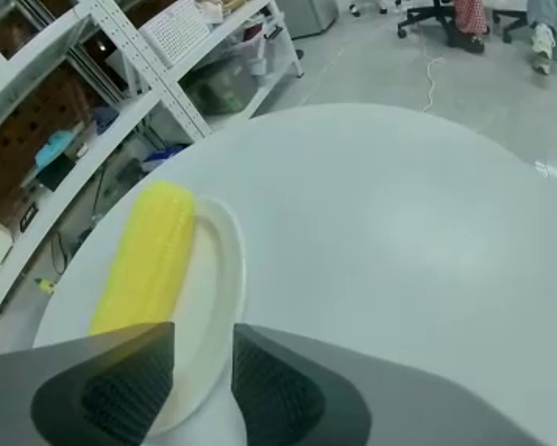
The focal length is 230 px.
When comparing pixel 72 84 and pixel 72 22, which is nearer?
pixel 72 22

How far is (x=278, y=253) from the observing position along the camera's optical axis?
0.493 feet

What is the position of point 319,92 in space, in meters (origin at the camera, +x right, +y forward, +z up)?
(0.273, 1.325, 0.761)

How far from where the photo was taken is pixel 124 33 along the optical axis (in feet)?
1.820

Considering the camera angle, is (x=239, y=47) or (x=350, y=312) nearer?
(x=350, y=312)

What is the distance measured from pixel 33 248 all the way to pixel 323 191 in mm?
925

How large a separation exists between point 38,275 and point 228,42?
1779 millimetres

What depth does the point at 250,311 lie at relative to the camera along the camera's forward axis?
13.5 cm

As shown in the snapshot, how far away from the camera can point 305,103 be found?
4.315 ft

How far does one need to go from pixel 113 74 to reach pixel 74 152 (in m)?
0.699

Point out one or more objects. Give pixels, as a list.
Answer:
- plate [209, 284]

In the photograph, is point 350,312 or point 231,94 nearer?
point 350,312

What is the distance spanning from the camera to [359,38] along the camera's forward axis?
1.528 meters

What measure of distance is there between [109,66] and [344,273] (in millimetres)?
1550

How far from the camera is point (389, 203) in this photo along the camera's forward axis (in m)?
0.143

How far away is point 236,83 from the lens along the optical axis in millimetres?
1075

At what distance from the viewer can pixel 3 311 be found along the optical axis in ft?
2.663

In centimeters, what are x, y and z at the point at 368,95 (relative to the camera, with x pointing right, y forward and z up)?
(50.5, 117.2, 64.9)
